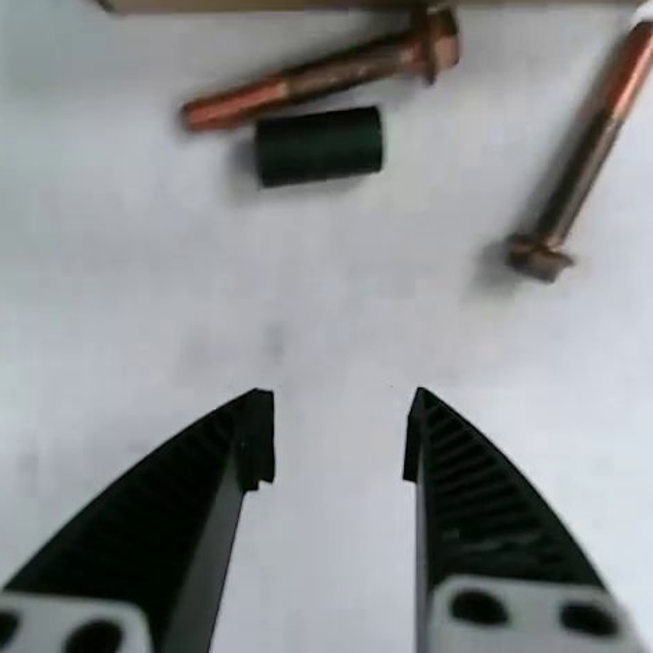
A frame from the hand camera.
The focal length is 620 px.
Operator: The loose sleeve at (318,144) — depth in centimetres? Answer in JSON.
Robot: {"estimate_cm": 17.2}
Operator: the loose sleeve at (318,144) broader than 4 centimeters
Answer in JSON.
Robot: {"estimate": false}
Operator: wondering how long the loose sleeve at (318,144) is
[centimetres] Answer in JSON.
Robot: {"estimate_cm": 3.6}
